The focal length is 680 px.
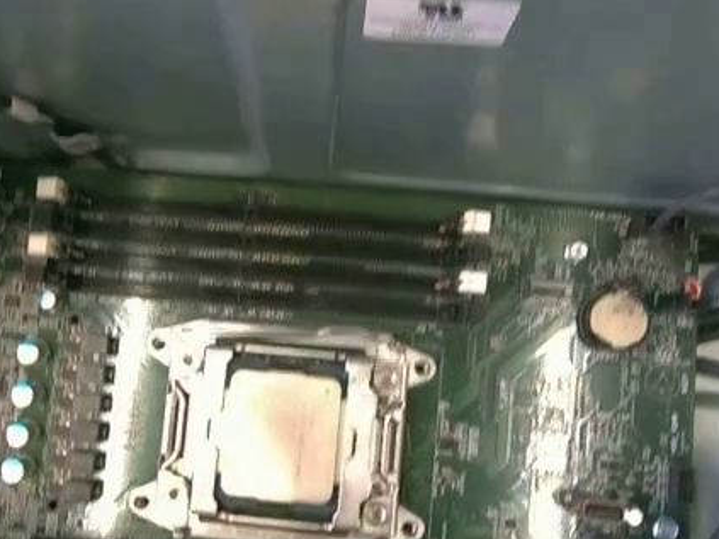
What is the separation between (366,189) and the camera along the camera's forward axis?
0.25m

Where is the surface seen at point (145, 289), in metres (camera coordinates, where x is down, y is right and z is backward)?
(0.007, -0.079, -0.241)

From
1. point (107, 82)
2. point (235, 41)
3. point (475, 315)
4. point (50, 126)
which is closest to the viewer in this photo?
point (235, 41)

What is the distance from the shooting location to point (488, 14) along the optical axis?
0.14 m

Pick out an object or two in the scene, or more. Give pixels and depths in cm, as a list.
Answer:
- metal-framed socket (169, 420): 22.9 cm
- small flat square silvery cpu (277, 437): 22.8 cm

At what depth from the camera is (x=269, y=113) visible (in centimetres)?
19.8

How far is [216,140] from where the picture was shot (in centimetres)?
22.6

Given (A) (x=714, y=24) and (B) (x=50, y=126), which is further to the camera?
(B) (x=50, y=126)

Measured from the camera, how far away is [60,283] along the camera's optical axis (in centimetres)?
23.1

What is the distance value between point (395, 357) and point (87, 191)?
0.425ft

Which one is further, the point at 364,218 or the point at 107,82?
the point at 364,218

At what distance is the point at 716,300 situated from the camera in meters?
0.27

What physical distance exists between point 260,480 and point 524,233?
0.13 meters

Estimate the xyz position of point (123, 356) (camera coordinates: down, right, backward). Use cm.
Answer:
(3.1, -8.6, -23.7)

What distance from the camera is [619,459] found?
0.24 m

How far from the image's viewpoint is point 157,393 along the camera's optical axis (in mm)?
235

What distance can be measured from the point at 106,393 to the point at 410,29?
0.533 ft

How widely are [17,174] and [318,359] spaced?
13.4 centimetres
